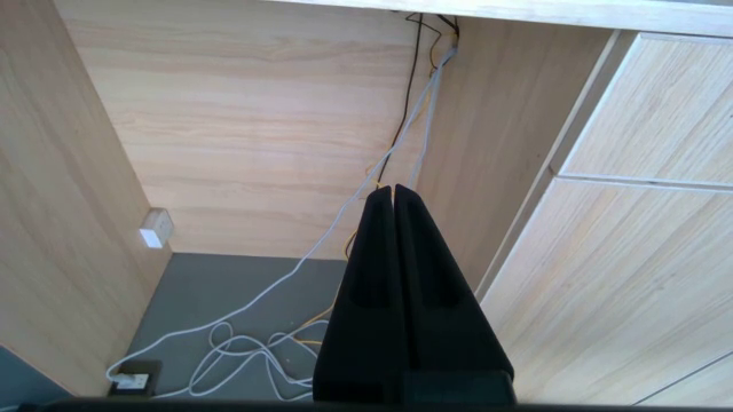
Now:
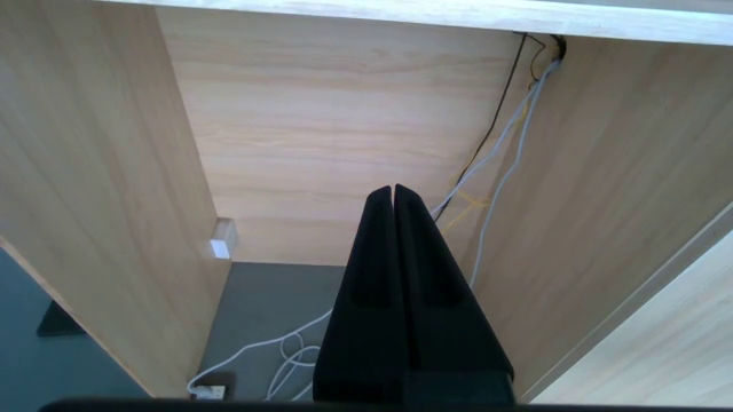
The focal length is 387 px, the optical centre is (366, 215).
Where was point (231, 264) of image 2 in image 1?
[172, 255]
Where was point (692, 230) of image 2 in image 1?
[516, 210]
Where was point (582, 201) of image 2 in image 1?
[462, 187]
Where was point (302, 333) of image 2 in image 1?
[231, 322]
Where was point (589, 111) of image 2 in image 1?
[469, 96]
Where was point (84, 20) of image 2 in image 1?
out of view
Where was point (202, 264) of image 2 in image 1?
[129, 254]
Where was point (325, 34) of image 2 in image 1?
[224, 21]
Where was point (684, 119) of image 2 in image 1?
[516, 99]
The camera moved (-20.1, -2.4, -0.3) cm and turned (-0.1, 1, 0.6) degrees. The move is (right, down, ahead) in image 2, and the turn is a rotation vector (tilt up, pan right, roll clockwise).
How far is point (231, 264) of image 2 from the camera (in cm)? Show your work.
Same point in image 1: (172, 255)
Lens distortion: small
Without the rotation = (172, 255) rotated by (0.1, -1, -0.6) degrees = (164, 257)
Shift in x = 164 - 231 = -67 px
Pixels from centre = 164 - 366 = -202 px
Depth = (focal length * move right - pixels from centre * move ahead) / shift = (387 * (-20.1) - (-202) * (-0.3)) / (-67) = (-7778.7 - 60.6) / (-67) = -7839.3 / (-67) = 117.0 cm
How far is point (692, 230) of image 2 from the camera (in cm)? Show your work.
Same point in image 1: (516, 210)
Lens distortion: small
Without the rotation = (516, 210) rotated by (0.1, -1, -0.6) degrees = (508, 208)
Shift in x = 508 - 692 = -184 px
Pixels from centre = 508 - 366 = 142 px
Depth = (focal length * move right - pixels from centre * move ahead) / shift = (387 * (-20.1) - 142 * (-0.3)) / (-184) = (-7778.7 - (-42.6)) / (-184) = -7736.1 / (-184) = 42.0 cm
